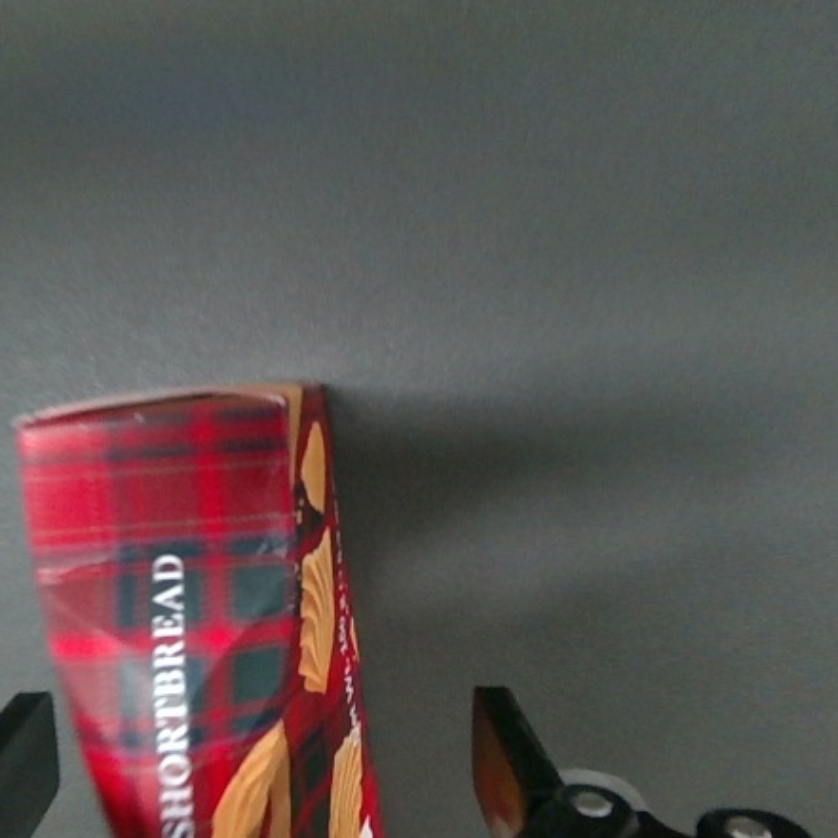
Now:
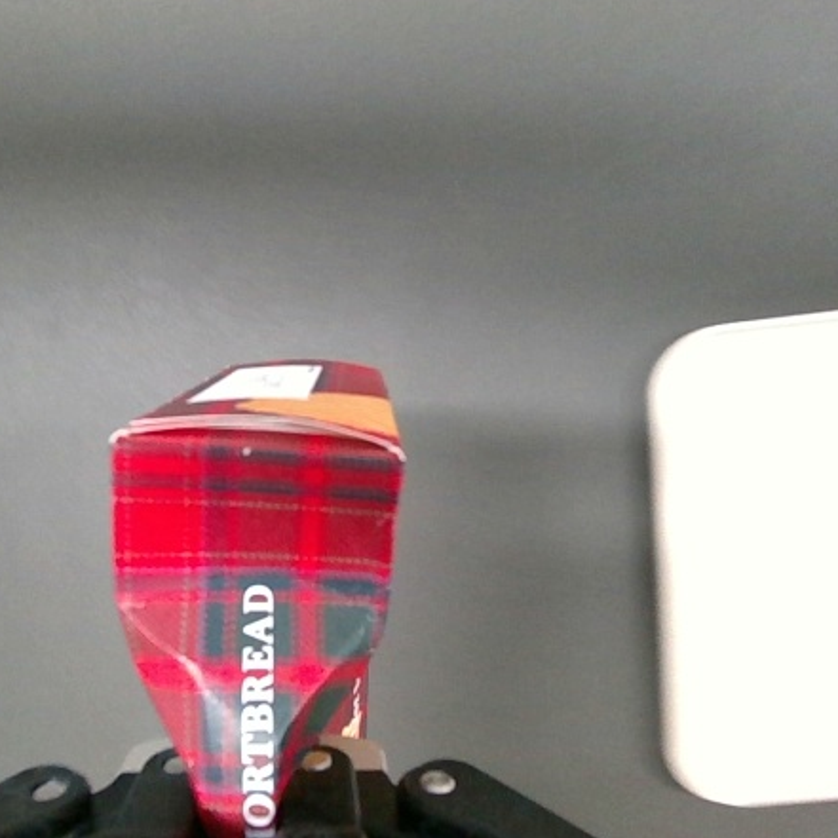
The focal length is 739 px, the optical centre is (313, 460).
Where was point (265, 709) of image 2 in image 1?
moved
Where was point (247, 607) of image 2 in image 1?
moved
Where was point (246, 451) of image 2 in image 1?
moved
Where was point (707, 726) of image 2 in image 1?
out of view
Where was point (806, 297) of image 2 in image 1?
out of view
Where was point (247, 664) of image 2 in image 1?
moved
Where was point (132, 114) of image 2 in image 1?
out of view
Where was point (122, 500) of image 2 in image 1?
moved
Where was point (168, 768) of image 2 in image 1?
on the gripper
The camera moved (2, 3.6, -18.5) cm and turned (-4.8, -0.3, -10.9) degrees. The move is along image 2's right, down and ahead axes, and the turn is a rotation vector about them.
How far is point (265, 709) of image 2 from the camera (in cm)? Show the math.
In image 1: it moved, so can't triangulate
Depth by eye ~ 9.9 cm
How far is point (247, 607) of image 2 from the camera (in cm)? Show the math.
In image 1: it moved, so can't triangulate
Depth by eye ~ 9.9 cm
